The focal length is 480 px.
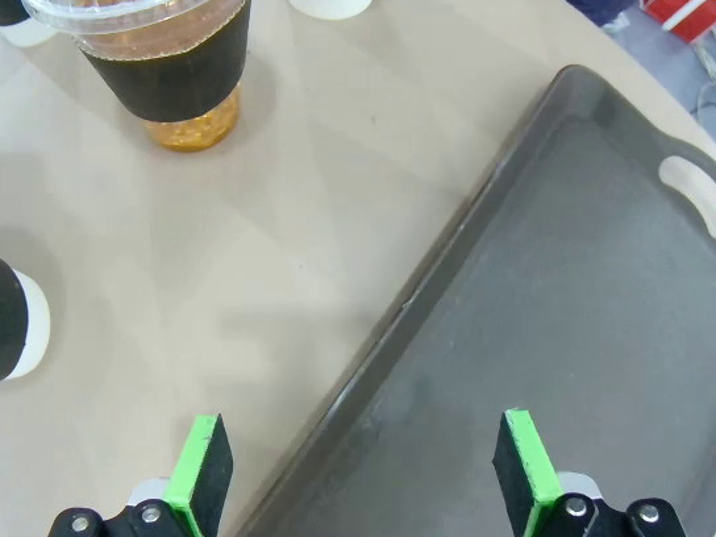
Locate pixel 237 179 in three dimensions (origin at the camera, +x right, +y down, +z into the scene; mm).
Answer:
(-66, -49, 254)

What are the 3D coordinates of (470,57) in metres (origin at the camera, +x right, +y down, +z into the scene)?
(0.074, -0.142, 0.292)

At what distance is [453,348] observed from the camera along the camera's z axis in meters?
0.253

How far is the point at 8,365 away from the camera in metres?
0.184

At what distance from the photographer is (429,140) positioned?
275mm

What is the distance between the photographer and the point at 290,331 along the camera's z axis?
245 mm

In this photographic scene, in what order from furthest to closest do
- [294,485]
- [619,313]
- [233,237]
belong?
1. [619,313]
2. [233,237]
3. [294,485]

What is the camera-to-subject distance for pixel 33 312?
20.4 cm

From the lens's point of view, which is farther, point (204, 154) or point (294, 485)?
point (204, 154)

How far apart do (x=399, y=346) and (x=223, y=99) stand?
0.504ft

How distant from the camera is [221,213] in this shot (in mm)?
250

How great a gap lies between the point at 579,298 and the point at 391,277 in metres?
0.119

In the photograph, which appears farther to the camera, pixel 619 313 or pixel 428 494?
pixel 619 313

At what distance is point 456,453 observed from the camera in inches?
9.60

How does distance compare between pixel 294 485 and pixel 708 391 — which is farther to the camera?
pixel 708 391

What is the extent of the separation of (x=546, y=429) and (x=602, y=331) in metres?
0.072

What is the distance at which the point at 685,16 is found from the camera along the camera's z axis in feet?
4.543

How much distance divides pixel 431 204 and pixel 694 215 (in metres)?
0.212

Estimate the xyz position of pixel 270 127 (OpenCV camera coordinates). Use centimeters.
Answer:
(-5.0, -8.1, 26.2)

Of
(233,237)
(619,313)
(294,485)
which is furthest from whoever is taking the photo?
(619,313)

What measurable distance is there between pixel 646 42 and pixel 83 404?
2.059 meters

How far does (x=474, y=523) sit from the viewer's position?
0.238m

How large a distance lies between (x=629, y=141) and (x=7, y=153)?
413 millimetres
